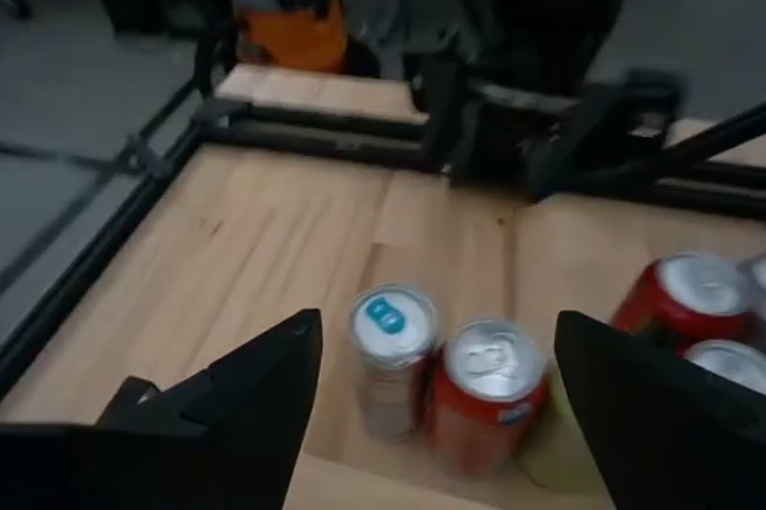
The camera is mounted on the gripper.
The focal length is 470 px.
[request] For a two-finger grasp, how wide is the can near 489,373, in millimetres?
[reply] 63
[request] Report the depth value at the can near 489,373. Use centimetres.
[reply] 25.6
